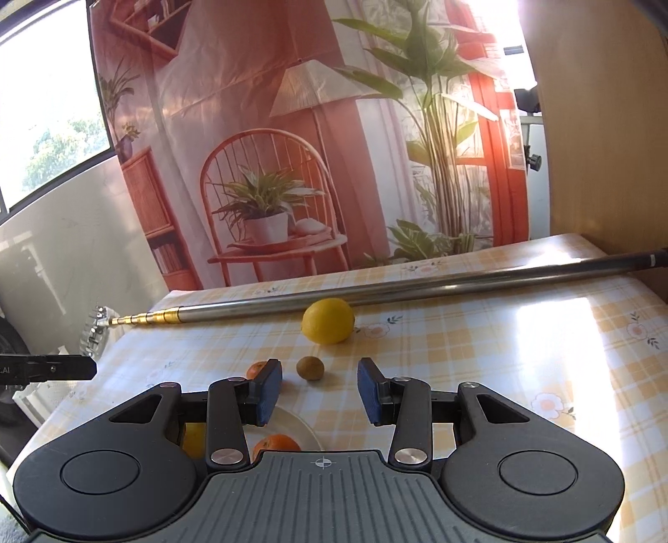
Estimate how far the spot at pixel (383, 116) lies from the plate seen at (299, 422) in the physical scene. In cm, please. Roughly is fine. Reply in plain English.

Between the plate seen at (299, 422) and the spot at pixel (383, 116), the distance is 67 centimetres.

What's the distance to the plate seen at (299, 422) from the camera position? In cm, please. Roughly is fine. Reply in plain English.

In this image, the depth of the plate seen at (299, 422) is roughly 24 centimetres.

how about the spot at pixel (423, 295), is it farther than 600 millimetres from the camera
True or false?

false

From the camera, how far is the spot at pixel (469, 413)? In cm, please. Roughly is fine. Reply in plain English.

In camera coordinates, the spot at pixel (469, 413) has a depth of 7 centimetres.

